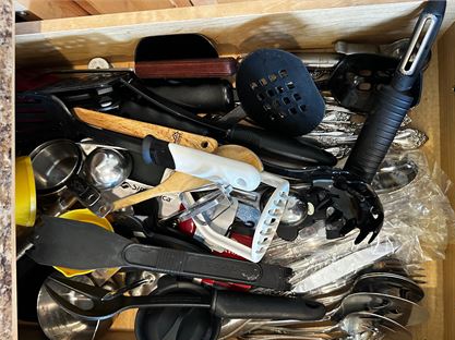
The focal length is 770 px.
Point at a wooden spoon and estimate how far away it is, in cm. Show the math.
Location: (189, 180)
Edges: (114, 208), (253, 153)
Size in pixels = √((253 − 114)² + (208 − 153)²) = 149 px
True size ≈ 16.2 cm
Depth = focal length × true size / size in pixels = 770 × 16.2 / 149 = 83.7 cm
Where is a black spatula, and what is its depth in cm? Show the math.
Location: (135, 255)
Edges: (35, 238), (286, 279)
Size in pixels = √((286 − 35)² + (279 − 238)²) = 254 px
True size ≈ 27.6 cm
Depth = focal length × true size / size in pixels = 770 × 27.6 / 254 = 83.7 cm
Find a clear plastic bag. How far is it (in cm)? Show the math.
Location: (396, 238)
Edges: (291, 277), (446, 198)
Size in pixels = √((446 − 291)² + (277 − 198)²) = 174 px
True size ≈ 20.0 cm
Depth = focal length × true size / size in pixels = 770 × 20.0 / 174 = 88.5 cm
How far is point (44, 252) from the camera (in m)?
0.84
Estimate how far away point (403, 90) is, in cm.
79.2
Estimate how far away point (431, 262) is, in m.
0.91
